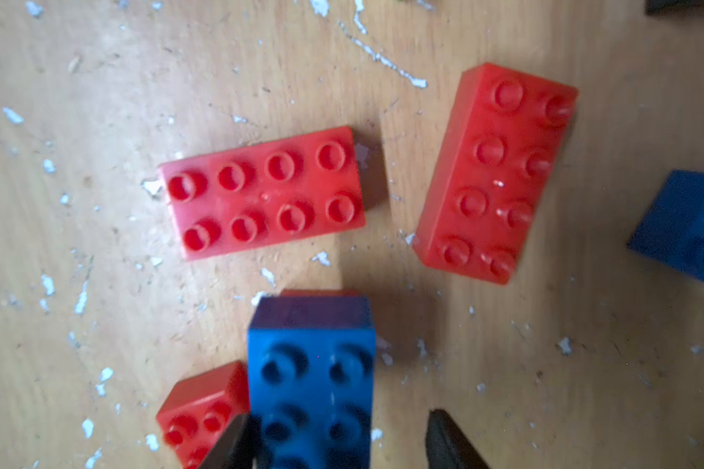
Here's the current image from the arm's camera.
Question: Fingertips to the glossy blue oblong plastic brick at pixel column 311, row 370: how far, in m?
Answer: 0.022 meters, roughly.

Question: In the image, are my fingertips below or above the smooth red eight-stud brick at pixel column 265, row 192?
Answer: In the image, the fingertips are below the smooth red eight-stud brick at pixel column 265, row 192.

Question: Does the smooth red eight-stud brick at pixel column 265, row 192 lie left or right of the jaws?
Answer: Left, judging by the image.

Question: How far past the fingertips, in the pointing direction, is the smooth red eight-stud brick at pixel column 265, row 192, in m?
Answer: I'd say 0.045 meters.

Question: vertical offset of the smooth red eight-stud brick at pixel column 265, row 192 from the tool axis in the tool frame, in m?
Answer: Jog 0.047 meters up.

